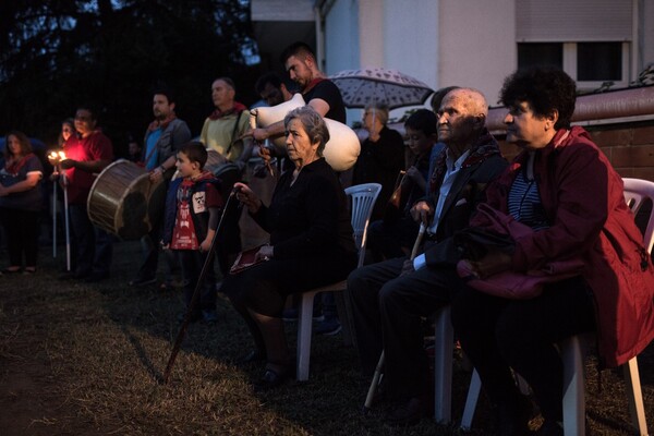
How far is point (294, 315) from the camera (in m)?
6.312
